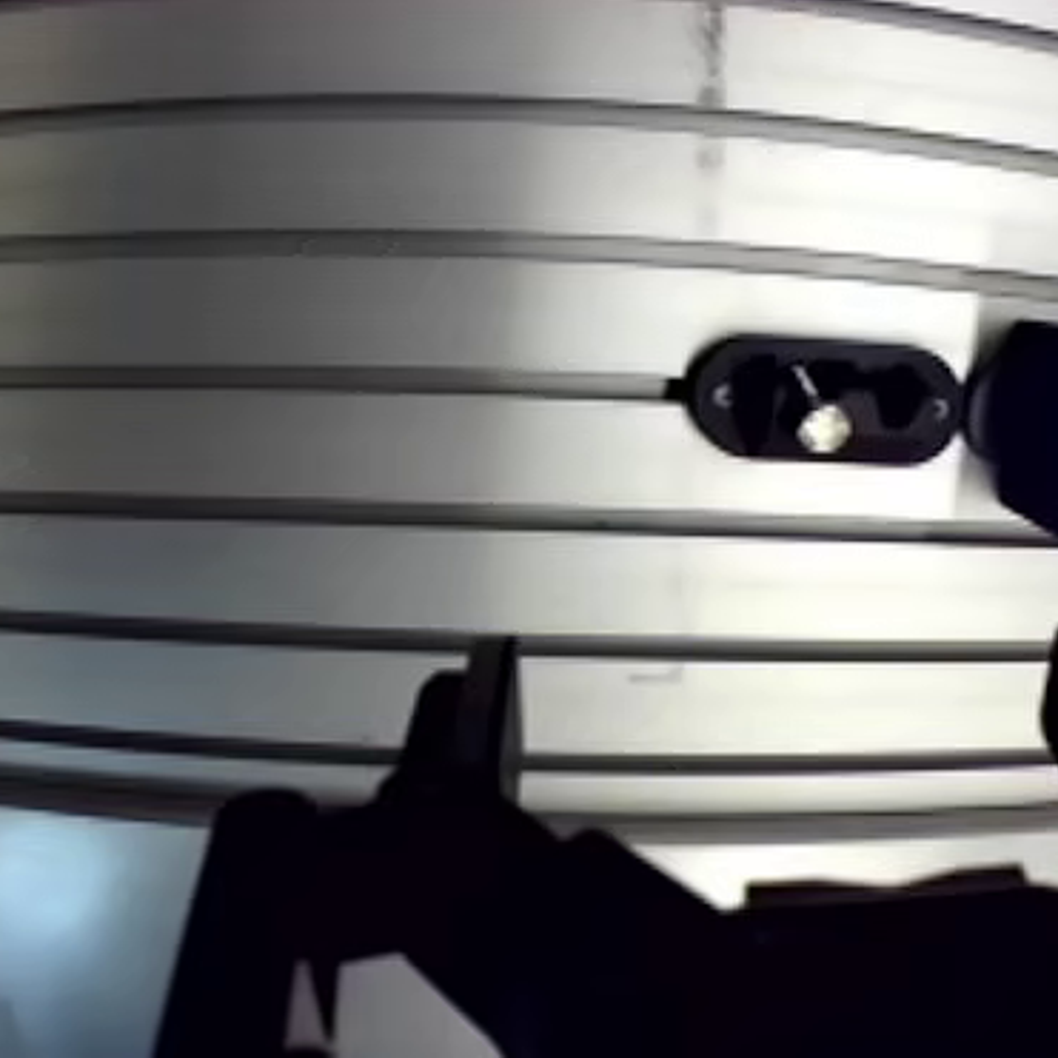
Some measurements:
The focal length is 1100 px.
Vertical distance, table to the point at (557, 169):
0.0 cm.
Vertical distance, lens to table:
39.5 cm.
